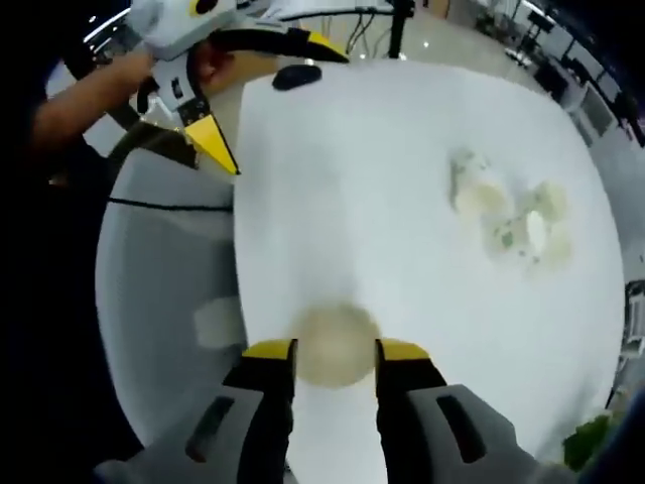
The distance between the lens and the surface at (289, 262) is 10.1 inches.
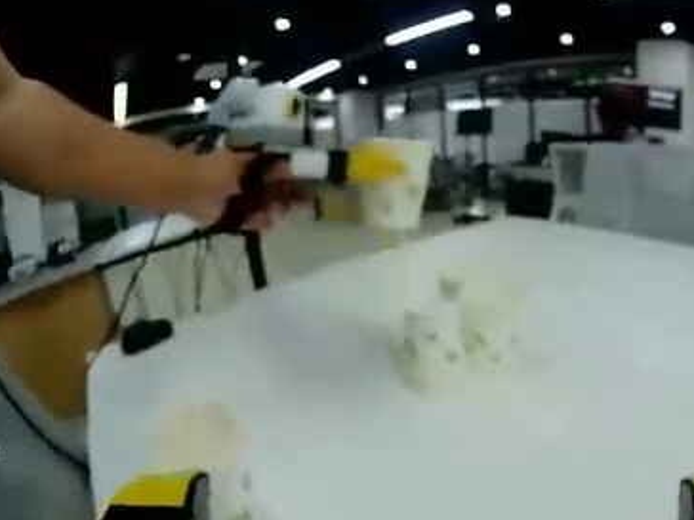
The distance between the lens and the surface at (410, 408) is 14.0 inches.
